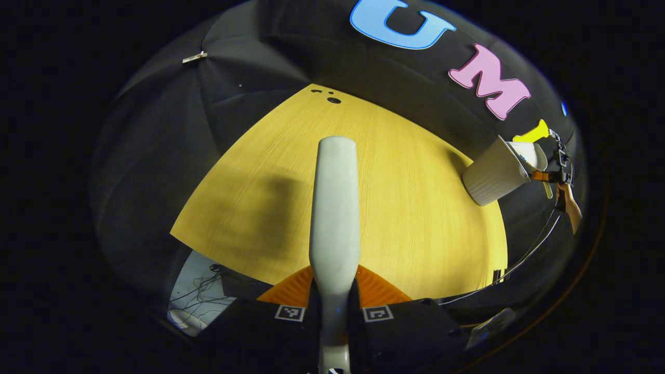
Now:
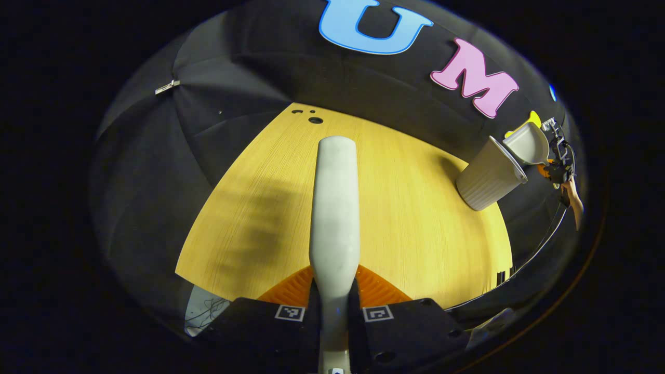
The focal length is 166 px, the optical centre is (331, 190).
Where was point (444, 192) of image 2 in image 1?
[451, 183]
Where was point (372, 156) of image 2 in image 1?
[386, 138]
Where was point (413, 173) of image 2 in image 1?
[423, 160]
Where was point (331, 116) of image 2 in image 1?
[349, 99]
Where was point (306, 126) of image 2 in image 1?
[323, 105]
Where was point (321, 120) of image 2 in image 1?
[339, 101]
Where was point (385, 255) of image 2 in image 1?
[394, 230]
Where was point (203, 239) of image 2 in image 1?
[208, 196]
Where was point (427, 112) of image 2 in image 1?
[441, 106]
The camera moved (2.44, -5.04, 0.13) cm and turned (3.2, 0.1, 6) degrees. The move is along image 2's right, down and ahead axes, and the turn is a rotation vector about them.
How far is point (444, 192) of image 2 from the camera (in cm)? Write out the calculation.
In image 1: (451, 183)
Lens distortion: too large to triangulate
Depth ≈ 42.7 cm
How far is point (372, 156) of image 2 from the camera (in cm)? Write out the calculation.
In image 1: (386, 138)
Lens distortion: too large to triangulate
Depth ≈ 44.8 cm
